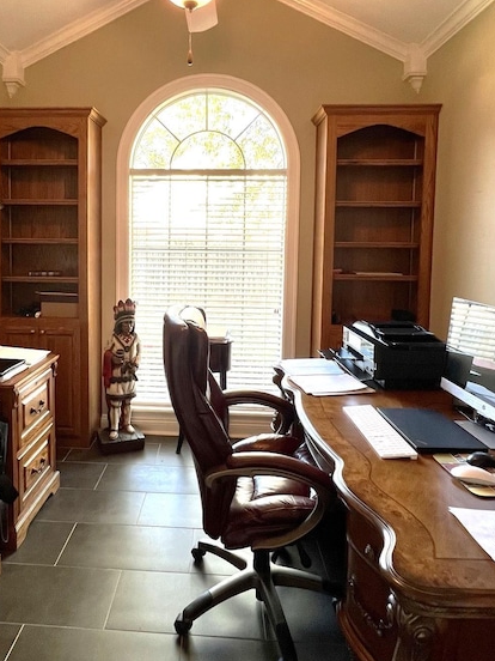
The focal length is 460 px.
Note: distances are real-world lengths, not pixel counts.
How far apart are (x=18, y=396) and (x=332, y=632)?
5.52 feet

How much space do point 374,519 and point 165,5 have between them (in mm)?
3444

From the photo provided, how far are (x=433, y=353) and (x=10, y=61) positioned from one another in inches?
132

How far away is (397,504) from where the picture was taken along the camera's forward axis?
1.35 m

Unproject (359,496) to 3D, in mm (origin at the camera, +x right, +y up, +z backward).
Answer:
(289, -431, -1368)

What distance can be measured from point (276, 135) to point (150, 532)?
2.69 metres

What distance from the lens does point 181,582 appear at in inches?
87.3

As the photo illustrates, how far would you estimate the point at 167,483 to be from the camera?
9.89ft

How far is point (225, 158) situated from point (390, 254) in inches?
55.2

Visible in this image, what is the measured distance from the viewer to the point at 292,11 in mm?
3106

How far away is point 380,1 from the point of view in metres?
2.76

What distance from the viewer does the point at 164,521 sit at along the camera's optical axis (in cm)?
264

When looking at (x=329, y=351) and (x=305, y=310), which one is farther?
(x=305, y=310)

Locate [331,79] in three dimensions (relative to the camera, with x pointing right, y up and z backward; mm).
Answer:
(608, 1824, -3222)

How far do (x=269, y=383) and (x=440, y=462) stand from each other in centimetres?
208

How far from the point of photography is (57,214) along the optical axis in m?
3.24

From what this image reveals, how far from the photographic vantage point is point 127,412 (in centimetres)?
342

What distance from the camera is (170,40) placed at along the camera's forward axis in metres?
3.08

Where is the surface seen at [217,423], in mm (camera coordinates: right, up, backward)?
(-119, -320, -1727)
